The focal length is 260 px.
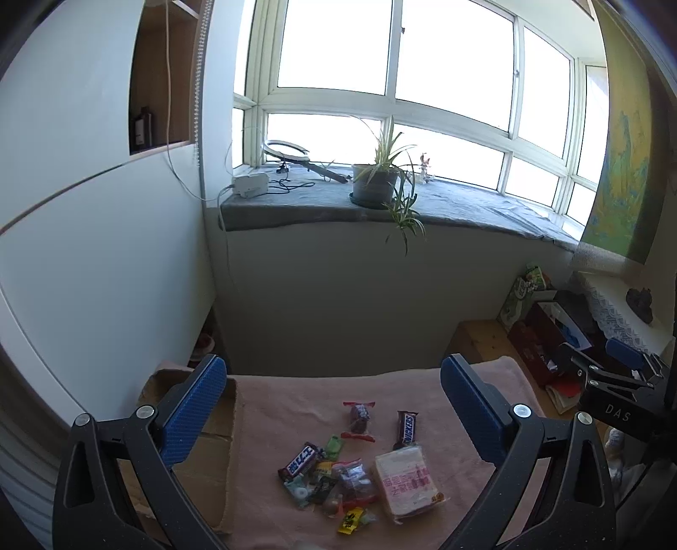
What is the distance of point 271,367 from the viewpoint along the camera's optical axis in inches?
40.54

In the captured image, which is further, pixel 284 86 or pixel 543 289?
pixel 284 86

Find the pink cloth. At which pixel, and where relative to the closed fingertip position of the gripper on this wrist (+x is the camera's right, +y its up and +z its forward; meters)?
[288,401], offset (-0.079, -0.176, 0.287)

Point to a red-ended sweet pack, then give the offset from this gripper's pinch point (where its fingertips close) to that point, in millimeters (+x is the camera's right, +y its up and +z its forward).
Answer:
[359, 419], offset (41, -182, 238)

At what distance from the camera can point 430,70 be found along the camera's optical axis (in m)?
1.134

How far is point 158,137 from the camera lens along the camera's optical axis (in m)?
0.522

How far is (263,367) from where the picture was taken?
1032 mm

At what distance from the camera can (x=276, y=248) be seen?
0.766 meters

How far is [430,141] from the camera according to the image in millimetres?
1376

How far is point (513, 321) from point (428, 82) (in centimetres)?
143.5

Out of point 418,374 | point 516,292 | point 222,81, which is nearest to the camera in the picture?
point 418,374

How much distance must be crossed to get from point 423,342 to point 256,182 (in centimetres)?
88.4

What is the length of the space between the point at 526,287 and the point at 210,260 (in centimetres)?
118.5

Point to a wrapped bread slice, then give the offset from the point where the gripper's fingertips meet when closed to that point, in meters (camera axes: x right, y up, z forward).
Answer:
(408, 480), offset (0.105, -0.245, 0.145)

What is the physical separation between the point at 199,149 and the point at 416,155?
1.280 m

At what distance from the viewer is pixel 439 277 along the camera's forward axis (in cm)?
86.9

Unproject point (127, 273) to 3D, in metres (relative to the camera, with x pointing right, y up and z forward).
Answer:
(-0.368, 0.015, 0.358)

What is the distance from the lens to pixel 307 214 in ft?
2.372

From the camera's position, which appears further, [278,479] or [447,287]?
[447,287]

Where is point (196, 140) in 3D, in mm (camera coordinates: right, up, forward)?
(-387, 396, 580)
